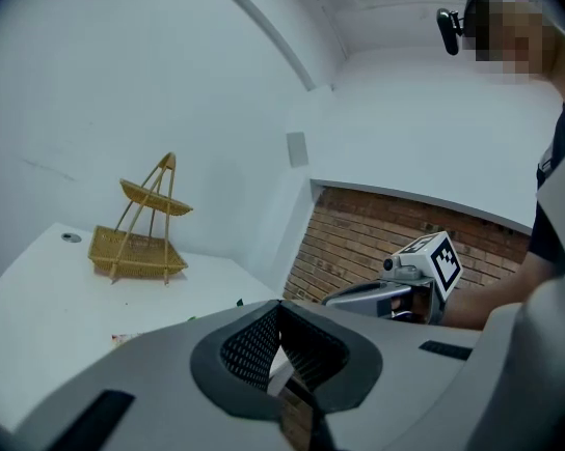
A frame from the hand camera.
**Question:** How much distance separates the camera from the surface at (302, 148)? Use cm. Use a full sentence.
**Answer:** The surface at (302, 148) lies at roughly 94.3 centimetres from the camera.

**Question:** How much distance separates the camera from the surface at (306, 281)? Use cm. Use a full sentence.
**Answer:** The surface at (306, 281) lies at roughly 99.6 centimetres from the camera.

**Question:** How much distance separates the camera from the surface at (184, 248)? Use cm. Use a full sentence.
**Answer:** The surface at (184, 248) lies at roughly 67.0 centimetres from the camera.

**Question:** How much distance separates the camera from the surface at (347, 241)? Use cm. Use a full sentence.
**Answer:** The surface at (347, 241) lies at roughly 92.0 centimetres from the camera.

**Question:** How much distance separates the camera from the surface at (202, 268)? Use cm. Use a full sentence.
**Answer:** The surface at (202, 268) lies at roughly 57.1 centimetres from the camera.

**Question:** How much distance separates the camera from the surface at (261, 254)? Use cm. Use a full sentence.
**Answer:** The surface at (261, 254) lies at roughly 100.5 centimetres from the camera.

